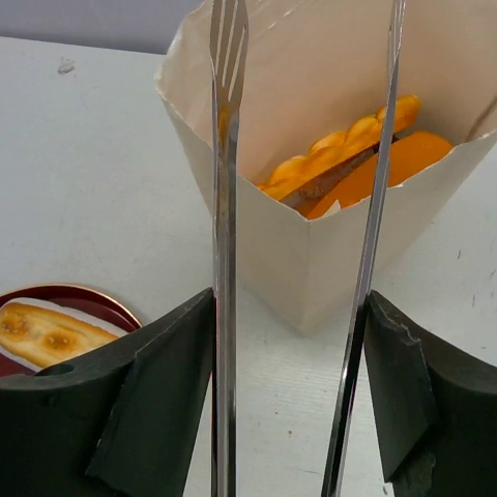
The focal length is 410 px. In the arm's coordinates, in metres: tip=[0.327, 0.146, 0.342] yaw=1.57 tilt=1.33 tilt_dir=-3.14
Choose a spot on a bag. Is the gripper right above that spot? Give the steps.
Bag: at (315, 67)
Going straight down, the gripper lands at: (314, 396)
Gap right in the image ≈ 0.007 m
Gap up in the image ≈ 0.254 m
Image right, in the arm's axes = (cos(yaw), sin(yaw)) = (cos(1.57), sin(1.57)) = (0.001, 1.000)
Image up, in the arm's axes = (-sin(yaw), cos(yaw)) = (-1.000, 0.001)
Move = gap right * image right + gap up * image up = 0.007 * (0.001, 1.000) + 0.254 * (-1.000, 0.001) = (-0.254, 0.007) m
Target = tip + move = (0.327, 0.146) + (-0.254, 0.007) = (0.073, 0.153) m
Distance to move = sqrt((-0.254)^2 + 0.007^2) = 0.254 m
Lined up (within 0.02 m)? 0.254 >= 0.02, so no
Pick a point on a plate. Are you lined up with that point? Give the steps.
Plate: at (83, 299)
Going straight down, the gripper lands at: (314, 396)
Gap right in the image ≈ -0.274 m
Gap up in the image ≈ 0.106 m
Image right, in the arm's axes = (cos(yaw), sin(yaw)) = (cos(1.57), sin(1.57)) = (0.001, 1.000)
Image up, in the arm's axes = (-sin(yaw), cos(yaw)) = (-1.000, 0.001)
Move = gap right * image right + gap up * image up = -0.274 * (0.001, 1.000) + 0.106 * (-1.000, 0.001) = (-0.106, -0.274) m
Target = tip + move = (0.327, 0.146) + (-0.106, -0.274) = (0.221, -0.128) m
Distance to move = sqrt((-0.106)^2 + (-0.274)^2) = 0.294 m
Lined up (within 0.02 m)? 0.294 >= 0.02, so no
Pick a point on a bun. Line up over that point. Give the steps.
Bun: at (39, 333)
Going straight down, the gripper lands at: (314, 396)
Gap right in the image ≈ -0.292 m
Gap up in the image ≈ 0.057 m
Image right, in the arm's axes = (cos(yaw), sin(yaw)) = (cos(1.57), sin(1.57)) = (0.001, 1.000)
Image up, in the arm's axes = (-sin(yaw), cos(yaw)) = (-1.000, 0.001)
Move = gap right * image right + gap up * image up = -0.292 * (0.001, 1.000) + 0.057 * (-1.000, 0.001) = (-0.057, -0.292) m
Target = tip + move = (0.327, 0.146) + (-0.057, -0.292) = (0.270, -0.146) m
Distance to move = sqrt((-0.057)^2 + (-0.292)^2) = 0.298 m
Lined up already (within 0.02 m)? 0.298 >= 0.02, so no
